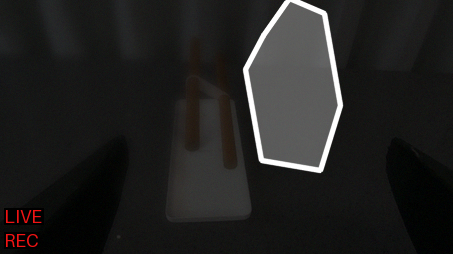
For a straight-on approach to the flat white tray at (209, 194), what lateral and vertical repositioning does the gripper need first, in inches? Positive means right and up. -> [-1.1, -10.3]
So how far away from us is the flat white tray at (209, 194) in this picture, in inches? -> 16.3
